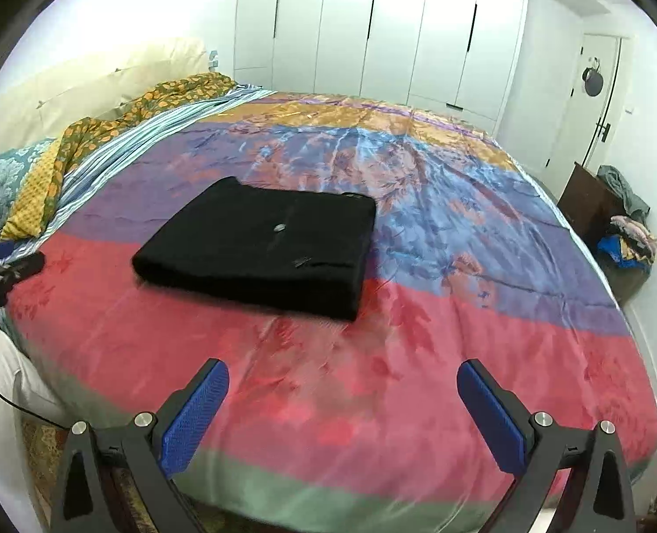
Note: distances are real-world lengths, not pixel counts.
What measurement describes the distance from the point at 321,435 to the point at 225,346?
0.127 m

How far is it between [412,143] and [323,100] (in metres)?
0.711

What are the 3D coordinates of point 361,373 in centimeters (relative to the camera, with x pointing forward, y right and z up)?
(23.3, 3.0, -9.8)

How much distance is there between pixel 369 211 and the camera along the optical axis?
0.350 m

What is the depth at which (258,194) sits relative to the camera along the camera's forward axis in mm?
410

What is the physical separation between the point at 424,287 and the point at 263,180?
37.4 centimetres

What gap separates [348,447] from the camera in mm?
175

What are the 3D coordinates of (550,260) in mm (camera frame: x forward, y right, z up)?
(386, 423, 18)

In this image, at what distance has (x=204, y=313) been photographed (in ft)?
0.905

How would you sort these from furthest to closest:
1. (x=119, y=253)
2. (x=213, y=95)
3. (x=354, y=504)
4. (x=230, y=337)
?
(x=213, y=95) → (x=119, y=253) → (x=230, y=337) → (x=354, y=504)

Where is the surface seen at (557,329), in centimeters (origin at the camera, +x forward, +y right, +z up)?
(27.6, 32.9, -8.5)

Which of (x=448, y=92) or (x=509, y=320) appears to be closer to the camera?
(x=509, y=320)

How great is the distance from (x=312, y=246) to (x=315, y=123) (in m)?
0.728

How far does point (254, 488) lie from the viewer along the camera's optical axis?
0.152m

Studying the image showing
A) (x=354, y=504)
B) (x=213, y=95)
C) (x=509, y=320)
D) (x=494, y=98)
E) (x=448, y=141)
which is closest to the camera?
(x=354, y=504)

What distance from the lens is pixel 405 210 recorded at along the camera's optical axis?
459 millimetres

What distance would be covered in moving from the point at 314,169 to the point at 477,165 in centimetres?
51.4

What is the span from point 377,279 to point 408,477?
0.768 ft

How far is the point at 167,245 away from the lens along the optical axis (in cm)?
31.6

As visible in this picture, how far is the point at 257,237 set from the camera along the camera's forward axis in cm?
32.3

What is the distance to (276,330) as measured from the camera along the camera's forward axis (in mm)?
266

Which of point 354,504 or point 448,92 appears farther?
point 448,92

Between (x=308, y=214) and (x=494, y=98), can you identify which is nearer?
(x=308, y=214)
